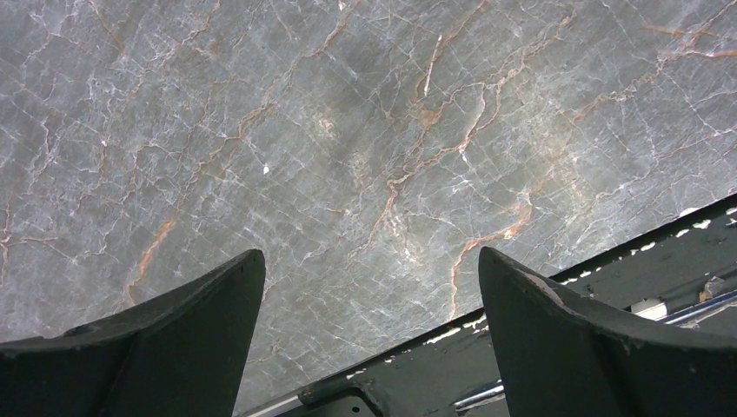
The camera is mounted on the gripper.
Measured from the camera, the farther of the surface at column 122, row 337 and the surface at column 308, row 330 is the surface at column 308, row 330.
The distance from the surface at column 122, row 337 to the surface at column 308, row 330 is 226 millimetres.
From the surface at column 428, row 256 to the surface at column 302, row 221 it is 88 millimetres.
